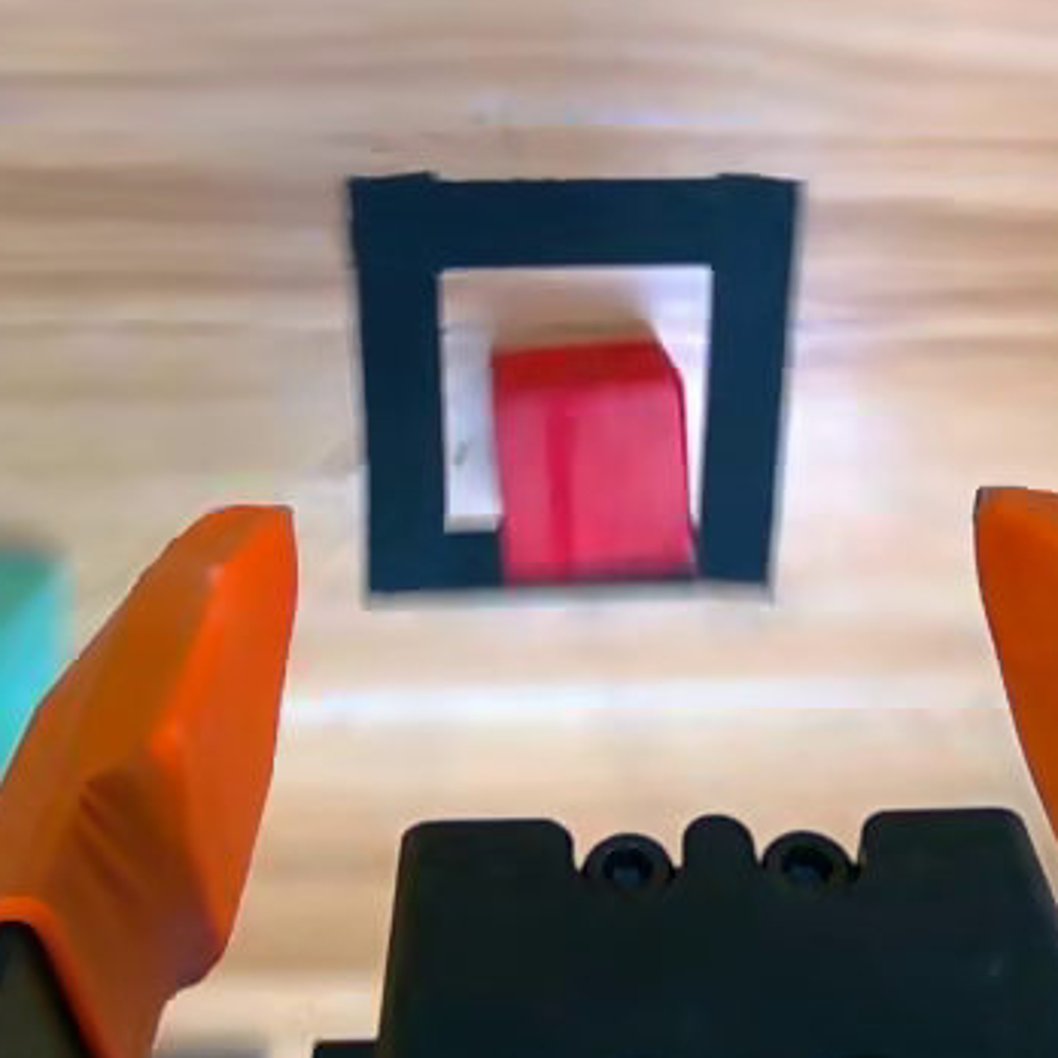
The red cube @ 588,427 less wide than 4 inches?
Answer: yep
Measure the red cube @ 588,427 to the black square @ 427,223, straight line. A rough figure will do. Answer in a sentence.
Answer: In the real scene, the red cube @ 588,427 and the black square @ 427,223 are separated by 2 inches, point to point.
